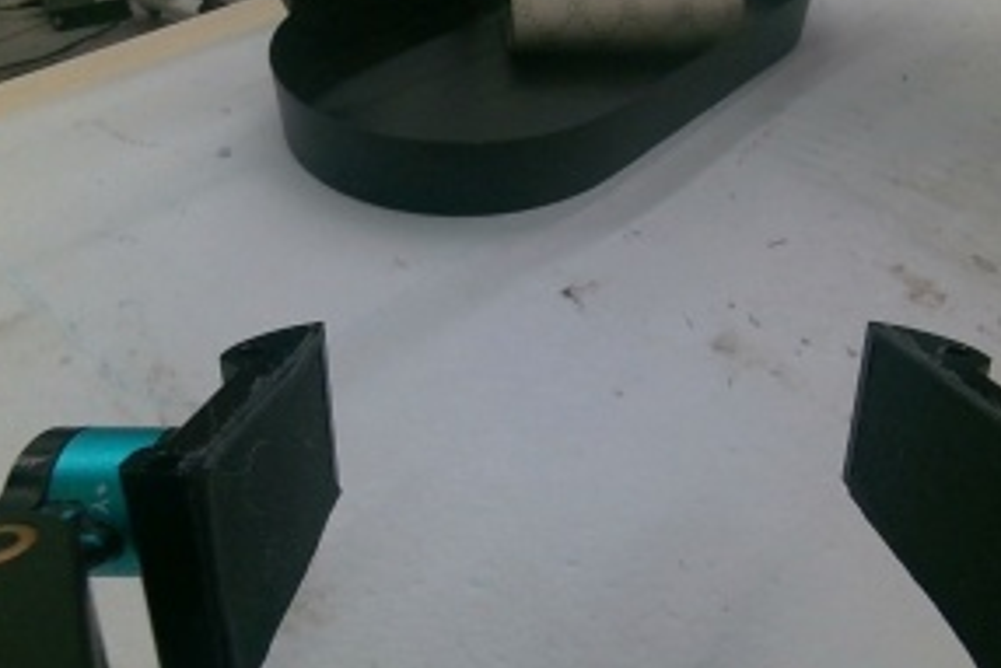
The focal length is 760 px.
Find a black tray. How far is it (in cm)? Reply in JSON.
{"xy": [456, 155], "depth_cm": 25.4}
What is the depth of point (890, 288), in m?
0.25
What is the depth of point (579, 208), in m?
0.28
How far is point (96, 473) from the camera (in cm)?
7.8
